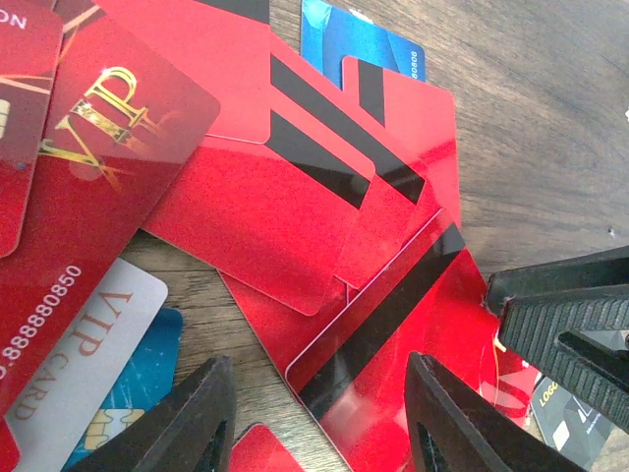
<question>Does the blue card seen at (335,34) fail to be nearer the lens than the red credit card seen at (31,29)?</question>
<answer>yes</answer>
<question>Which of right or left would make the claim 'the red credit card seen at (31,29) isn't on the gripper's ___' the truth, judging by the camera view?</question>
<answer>right</answer>
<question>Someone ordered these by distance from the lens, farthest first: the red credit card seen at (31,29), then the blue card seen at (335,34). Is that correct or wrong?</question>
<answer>wrong</answer>
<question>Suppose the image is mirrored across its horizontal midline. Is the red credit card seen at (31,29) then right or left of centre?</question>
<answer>left</answer>
